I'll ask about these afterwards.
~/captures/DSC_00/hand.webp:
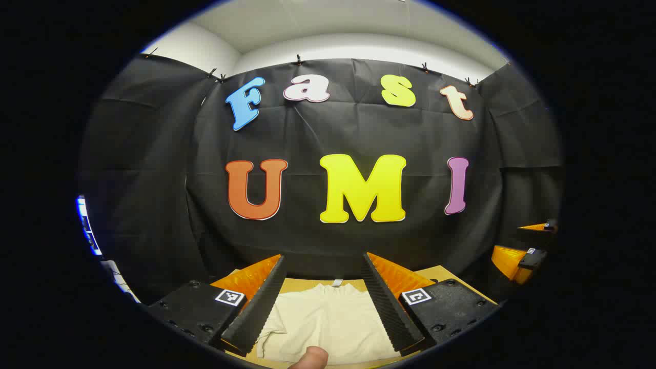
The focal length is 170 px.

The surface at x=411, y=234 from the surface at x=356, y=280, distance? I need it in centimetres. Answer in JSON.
{"answer_cm": 33.6}
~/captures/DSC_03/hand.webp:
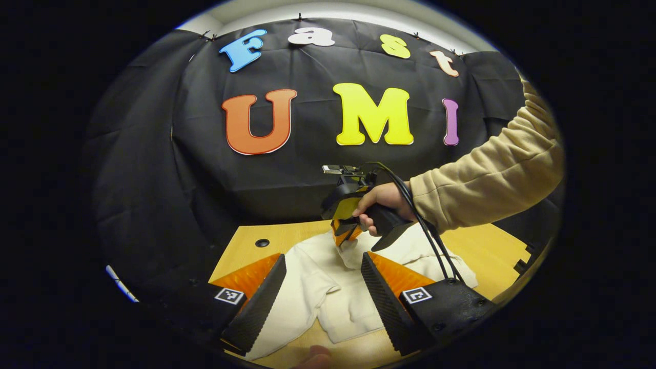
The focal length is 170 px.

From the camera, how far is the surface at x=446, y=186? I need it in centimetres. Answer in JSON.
{"answer_cm": 17.0}
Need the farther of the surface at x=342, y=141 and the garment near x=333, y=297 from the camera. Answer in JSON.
{"answer": "surface at x=342, y=141"}
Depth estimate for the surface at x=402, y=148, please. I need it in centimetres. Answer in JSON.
{"answer_cm": 61.5}
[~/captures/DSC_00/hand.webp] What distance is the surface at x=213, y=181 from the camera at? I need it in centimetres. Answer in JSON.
{"answer_cm": 64.4}
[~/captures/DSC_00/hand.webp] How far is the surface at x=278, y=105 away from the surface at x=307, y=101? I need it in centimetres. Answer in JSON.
{"answer_cm": 13.9}
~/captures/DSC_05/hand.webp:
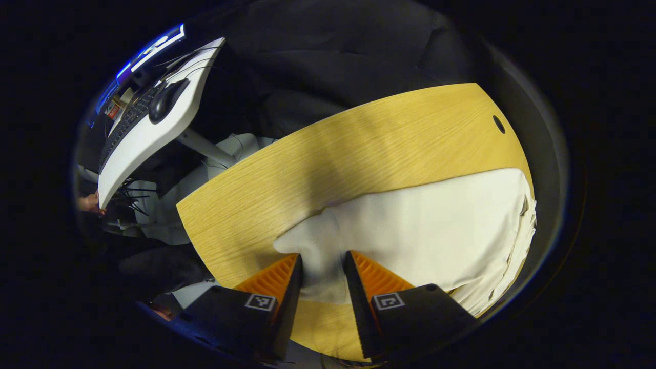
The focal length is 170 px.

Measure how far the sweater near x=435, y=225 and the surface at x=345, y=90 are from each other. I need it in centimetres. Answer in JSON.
{"answer_cm": 72.8}
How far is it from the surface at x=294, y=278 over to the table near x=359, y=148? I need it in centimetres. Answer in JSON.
{"answer_cm": 13.8}
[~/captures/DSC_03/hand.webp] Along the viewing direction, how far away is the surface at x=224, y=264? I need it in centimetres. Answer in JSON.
{"answer_cm": 38.7}
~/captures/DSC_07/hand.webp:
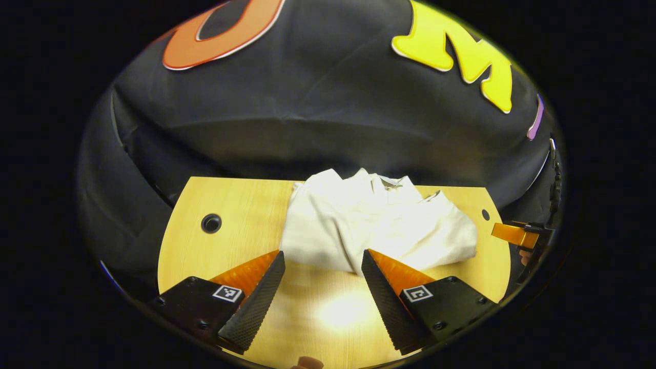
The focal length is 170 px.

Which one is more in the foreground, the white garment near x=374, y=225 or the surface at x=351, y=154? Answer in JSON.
{"answer": "white garment near x=374, y=225"}
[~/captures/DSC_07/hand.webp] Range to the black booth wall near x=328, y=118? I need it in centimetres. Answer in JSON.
{"answer_cm": 25.2}
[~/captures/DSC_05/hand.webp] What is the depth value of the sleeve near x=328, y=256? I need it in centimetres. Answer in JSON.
{"answer_cm": 13.3}
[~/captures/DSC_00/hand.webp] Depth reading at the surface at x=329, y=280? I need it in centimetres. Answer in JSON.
{"answer_cm": 63.6}
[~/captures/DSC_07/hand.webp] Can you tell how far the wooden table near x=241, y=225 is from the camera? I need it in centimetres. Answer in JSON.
{"answer_cm": 27.6}
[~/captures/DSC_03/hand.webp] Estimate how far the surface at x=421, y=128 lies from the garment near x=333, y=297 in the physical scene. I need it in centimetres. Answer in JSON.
{"answer_cm": 78.2}
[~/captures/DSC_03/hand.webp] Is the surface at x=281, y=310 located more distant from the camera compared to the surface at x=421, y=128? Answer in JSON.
{"answer": false}
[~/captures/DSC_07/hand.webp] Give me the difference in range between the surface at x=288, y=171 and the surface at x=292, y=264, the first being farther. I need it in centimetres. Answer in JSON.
{"answer_cm": 11.6}
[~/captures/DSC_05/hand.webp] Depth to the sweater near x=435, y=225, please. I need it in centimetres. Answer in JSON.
{"answer_cm": 14.3}
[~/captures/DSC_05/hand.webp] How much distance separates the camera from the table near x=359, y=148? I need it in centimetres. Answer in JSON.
{"answer_cm": 14.8}
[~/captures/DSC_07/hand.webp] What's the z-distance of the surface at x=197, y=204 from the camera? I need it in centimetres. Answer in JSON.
{"answer_cm": 28.8}
